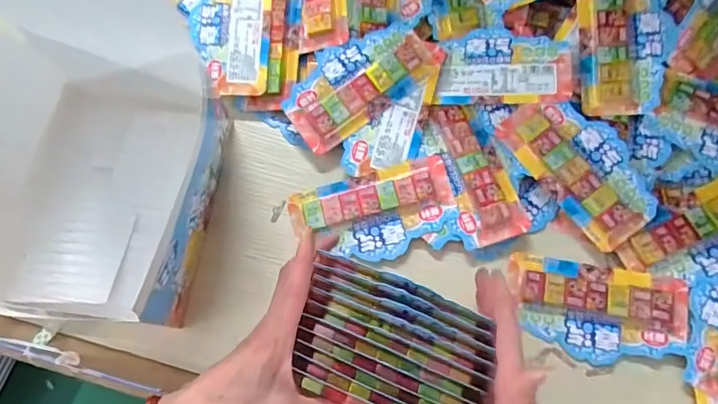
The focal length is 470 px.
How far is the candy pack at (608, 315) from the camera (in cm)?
39.0
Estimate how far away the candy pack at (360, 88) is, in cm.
43.7
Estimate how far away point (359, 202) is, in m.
0.407
